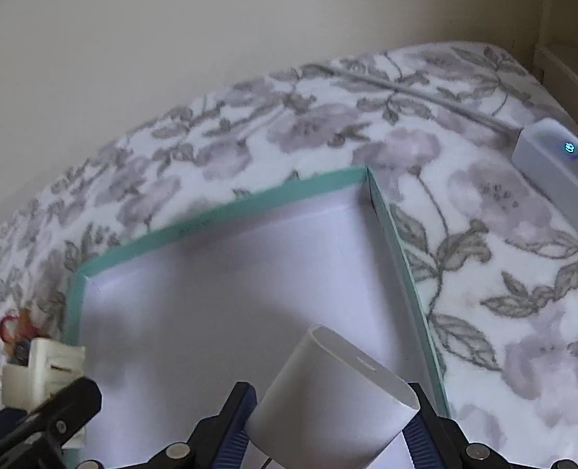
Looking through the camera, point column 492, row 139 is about 21.2 centimeters away.
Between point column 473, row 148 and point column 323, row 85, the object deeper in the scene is point column 323, row 85.
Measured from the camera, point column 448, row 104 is 24.1 centimeters away.
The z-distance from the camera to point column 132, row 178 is 31.3 centimeters.
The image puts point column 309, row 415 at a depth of 8.0 centimeters.
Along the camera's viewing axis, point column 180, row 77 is 35.7 centimeters out.
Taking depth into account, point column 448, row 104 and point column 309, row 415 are 26.7 centimeters apart.
